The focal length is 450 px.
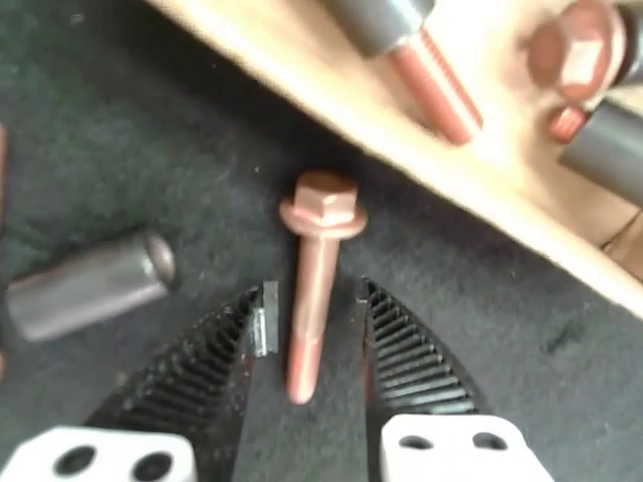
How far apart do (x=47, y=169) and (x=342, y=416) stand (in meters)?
0.11

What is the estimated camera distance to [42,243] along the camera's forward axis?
0.12m

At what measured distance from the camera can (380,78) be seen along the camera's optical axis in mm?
114

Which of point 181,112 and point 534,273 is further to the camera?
point 534,273

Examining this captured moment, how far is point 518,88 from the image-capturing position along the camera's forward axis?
0.11 metres

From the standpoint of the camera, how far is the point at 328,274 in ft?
0.41

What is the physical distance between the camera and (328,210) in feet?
0.37

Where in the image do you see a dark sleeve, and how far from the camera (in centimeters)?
(91, 286), 11.8 centimeters

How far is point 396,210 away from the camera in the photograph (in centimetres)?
12.3

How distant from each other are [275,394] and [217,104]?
9.1 centimetres

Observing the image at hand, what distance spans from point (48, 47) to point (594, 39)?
123mm

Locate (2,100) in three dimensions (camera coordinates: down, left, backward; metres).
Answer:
(-0.033, 0.075, -0.107)

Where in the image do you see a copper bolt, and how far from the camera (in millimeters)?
[322, 215], 114 millimeters

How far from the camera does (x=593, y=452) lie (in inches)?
6.46

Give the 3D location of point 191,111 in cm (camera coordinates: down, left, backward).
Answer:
(-3.1, 3.1, -11.0)

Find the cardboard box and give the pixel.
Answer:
[410, 151]

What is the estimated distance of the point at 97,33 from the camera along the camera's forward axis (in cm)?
10.2

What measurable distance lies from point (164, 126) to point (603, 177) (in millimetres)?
106

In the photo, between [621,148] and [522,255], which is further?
[522,255]
